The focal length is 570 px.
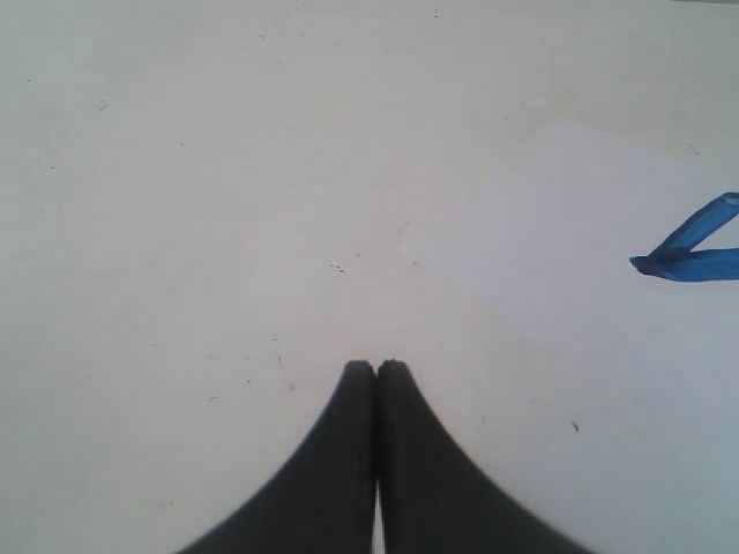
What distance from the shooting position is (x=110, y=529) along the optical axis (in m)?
0.209

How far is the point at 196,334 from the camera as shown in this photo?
0.277 metres

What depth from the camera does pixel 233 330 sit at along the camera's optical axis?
28.0 cm

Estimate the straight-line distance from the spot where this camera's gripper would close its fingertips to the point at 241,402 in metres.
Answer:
0.147

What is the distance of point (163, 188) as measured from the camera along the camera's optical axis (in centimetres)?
36.4

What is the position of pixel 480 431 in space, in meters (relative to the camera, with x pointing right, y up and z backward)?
(0.048, -0.077, -0.243)

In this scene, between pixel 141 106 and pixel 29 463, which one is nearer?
pixel 29 463

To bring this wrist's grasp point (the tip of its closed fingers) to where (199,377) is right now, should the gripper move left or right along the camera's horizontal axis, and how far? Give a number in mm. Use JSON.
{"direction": "left", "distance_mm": 78}

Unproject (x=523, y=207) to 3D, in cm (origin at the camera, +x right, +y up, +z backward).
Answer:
(9.9, 2.8, -36.1)

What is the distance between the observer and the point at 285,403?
0.250m

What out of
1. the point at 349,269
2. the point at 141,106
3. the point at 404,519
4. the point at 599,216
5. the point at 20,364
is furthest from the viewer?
the point at 141,106

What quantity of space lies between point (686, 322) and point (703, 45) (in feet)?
1.298

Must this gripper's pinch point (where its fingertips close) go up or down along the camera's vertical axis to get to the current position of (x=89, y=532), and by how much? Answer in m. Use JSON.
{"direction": "down", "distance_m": 0.071}

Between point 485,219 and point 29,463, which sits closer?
point 29,463

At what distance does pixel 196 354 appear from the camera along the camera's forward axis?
268 millimetres

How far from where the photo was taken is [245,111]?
1.439 feet

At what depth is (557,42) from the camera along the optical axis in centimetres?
55.8

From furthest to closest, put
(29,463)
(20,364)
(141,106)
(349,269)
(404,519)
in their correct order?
(141,106)
(349,269)
(20,364)
(29,463)
(404,519)

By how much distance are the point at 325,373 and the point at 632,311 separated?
0.163 meters

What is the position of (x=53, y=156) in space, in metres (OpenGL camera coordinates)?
(-0.211, 0.064, -0.386)

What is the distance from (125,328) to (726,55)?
575mm

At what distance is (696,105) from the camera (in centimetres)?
46.8

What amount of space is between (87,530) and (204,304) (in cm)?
11.3

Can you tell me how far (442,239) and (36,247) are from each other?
0.752 feet

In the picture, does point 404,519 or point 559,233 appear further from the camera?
point 559,233

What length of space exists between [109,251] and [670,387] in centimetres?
29.6

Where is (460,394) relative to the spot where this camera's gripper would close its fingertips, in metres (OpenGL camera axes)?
(0.040, -0.033, -0.137)
